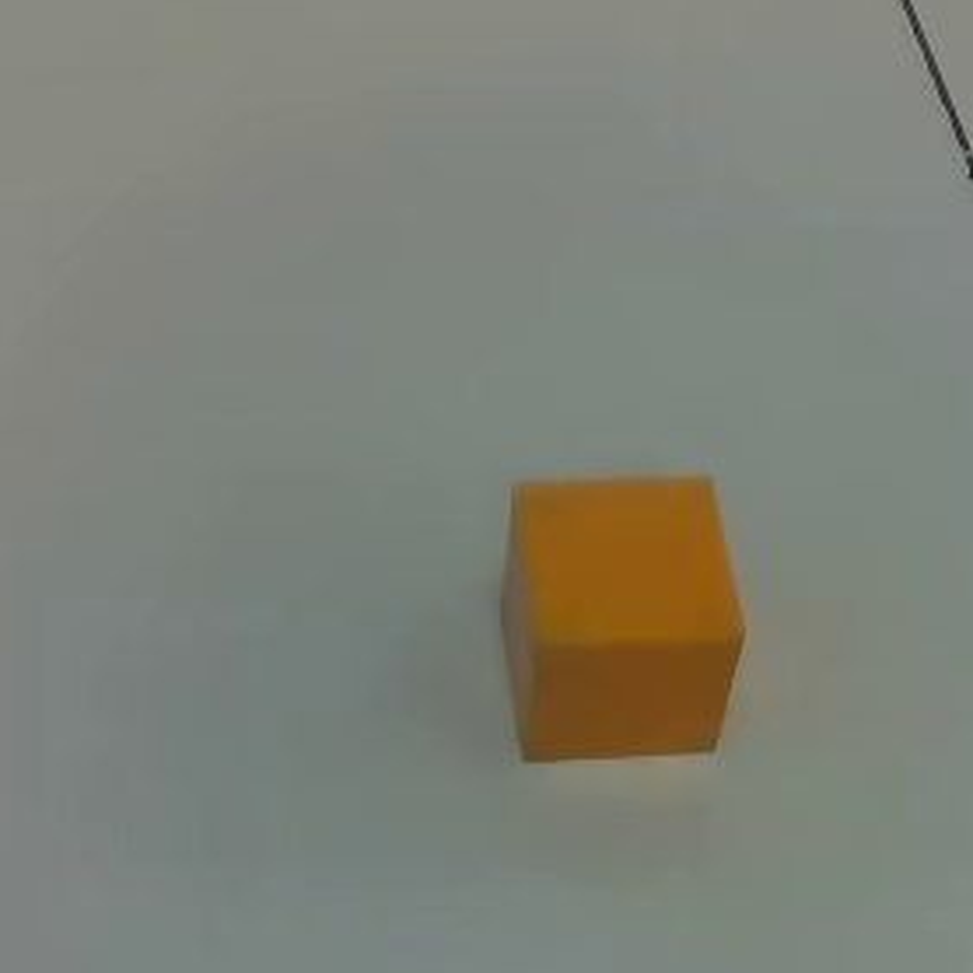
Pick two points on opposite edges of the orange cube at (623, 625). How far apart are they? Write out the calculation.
Physical size ≈ 5.3 cm
Edges: (619, 479), (628, 752)
Size in the image = √((628 − 619)² + (752 − 479)²) = 273 px
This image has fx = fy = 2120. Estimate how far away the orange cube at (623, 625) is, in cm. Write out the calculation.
Depth = focal length × physical size / size in the image = 2120 × 5.3 / 273 = 41.2 cm
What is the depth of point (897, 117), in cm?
54.1
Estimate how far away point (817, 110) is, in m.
0.541
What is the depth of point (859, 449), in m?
0.476
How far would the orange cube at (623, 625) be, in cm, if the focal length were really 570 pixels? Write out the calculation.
Depth = focal length × physical size / size in the image = 570 × 5.3 / 273 = 11.1 cm
